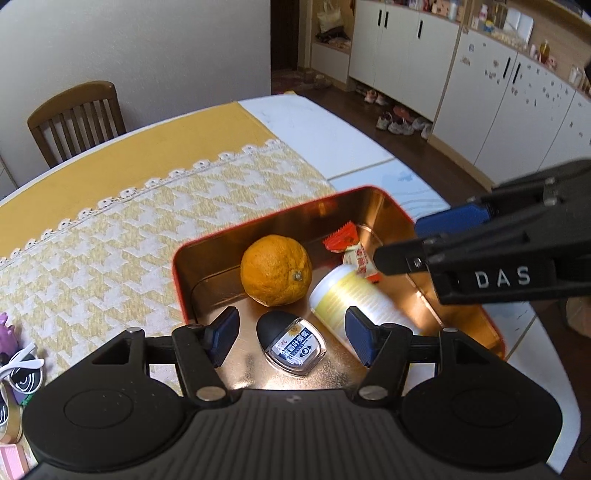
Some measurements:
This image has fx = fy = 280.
Prompt: The small black-capped eye-drop bottle located at (292, 342) is how far from the camera? Tell me briefly.
Response: Depth: 0.185 meters.

Prompt: between the spot at (85, 127) and the spot at (448, 80) which is further from camera
Tell me briefly.
Response: The spot at (448, 80) is deeper.

Prompt: Less than 0.7 meters between the lens and the spot at (428, 34)? True or false?
Response: False

